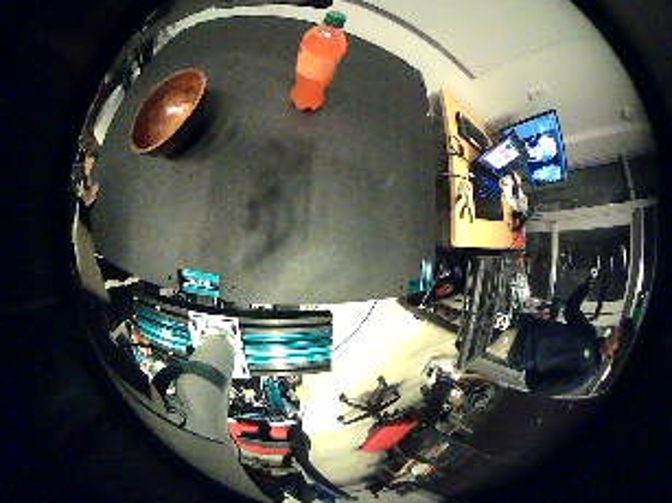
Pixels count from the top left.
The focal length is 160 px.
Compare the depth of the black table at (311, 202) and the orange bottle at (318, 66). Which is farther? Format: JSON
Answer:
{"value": "black table"}
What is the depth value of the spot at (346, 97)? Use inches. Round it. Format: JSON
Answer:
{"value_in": 12}
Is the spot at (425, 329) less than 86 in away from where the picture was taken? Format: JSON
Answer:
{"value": true}
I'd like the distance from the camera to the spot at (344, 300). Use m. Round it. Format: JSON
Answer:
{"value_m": 0.35}
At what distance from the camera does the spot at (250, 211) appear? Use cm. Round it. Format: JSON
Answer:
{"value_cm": 28}
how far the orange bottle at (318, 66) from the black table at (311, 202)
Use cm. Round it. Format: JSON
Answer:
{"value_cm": 25}
